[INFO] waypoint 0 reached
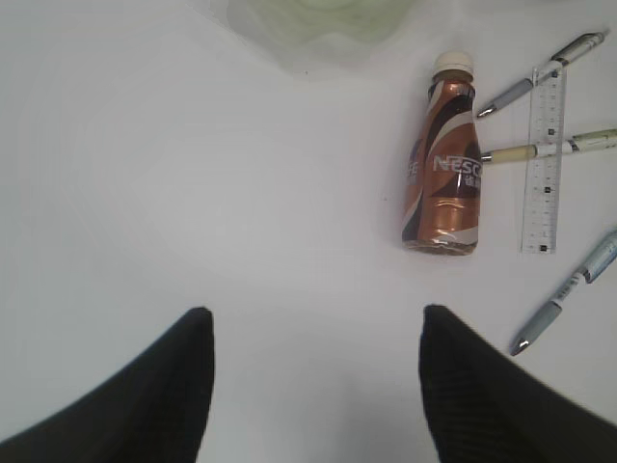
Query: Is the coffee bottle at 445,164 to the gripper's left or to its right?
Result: right
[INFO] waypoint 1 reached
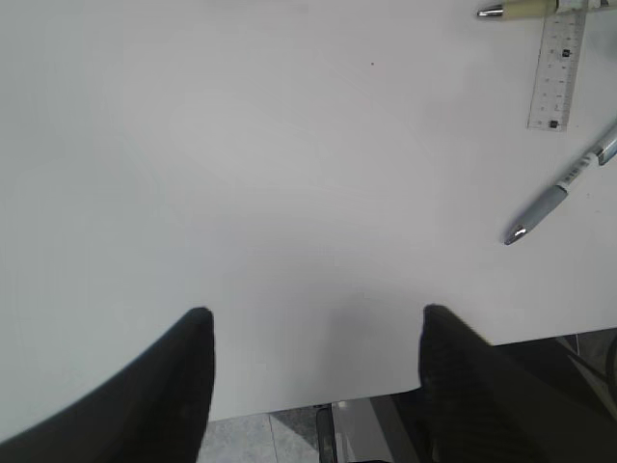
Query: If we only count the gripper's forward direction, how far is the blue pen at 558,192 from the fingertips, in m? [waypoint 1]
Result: 0.23
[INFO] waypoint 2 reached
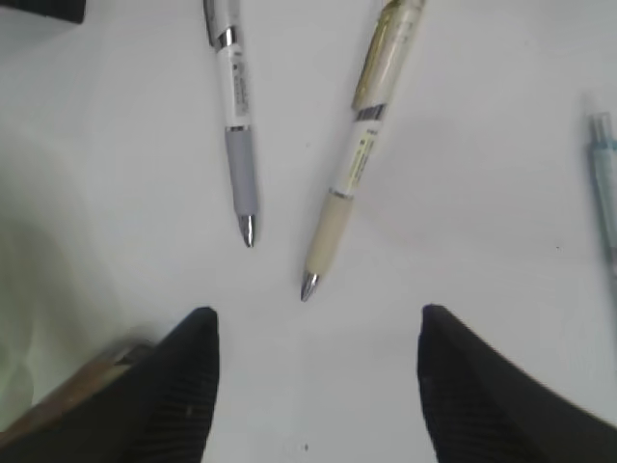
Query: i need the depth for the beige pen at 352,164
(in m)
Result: 0.21
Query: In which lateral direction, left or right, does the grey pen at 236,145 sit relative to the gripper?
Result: left
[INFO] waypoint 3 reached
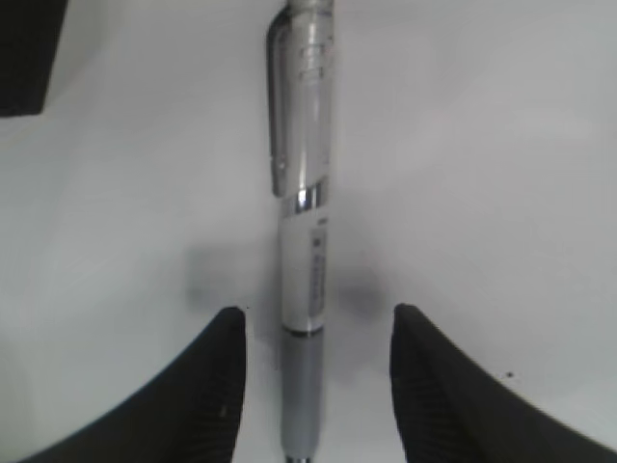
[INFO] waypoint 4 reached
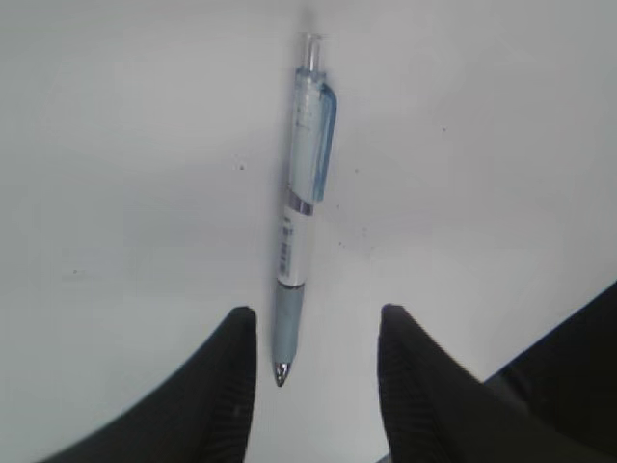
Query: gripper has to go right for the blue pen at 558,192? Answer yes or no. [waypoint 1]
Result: Yes
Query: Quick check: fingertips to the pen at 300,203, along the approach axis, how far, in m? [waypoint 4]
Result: 0.07
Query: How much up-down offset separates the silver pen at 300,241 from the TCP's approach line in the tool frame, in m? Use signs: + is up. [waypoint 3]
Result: 0.02
